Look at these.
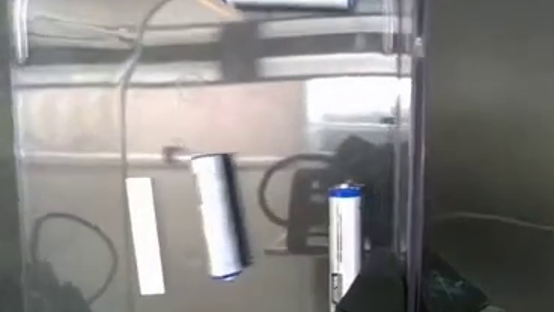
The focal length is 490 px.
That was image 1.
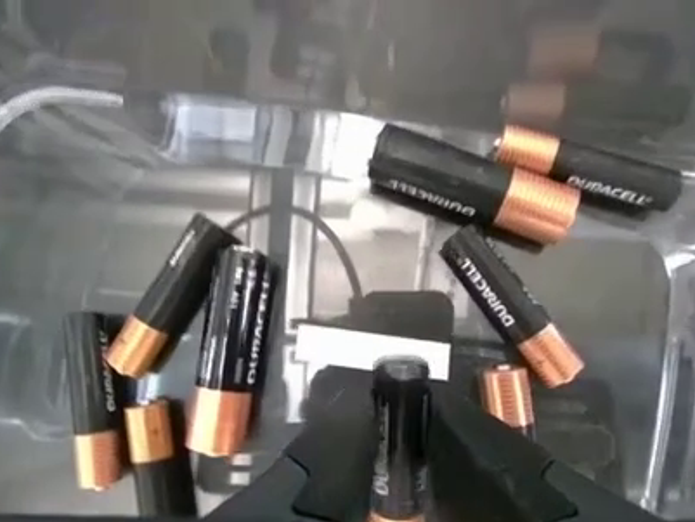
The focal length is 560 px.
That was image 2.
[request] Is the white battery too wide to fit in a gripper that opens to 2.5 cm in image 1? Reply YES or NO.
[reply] NO
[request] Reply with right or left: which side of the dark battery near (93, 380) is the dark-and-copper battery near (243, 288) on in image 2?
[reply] right
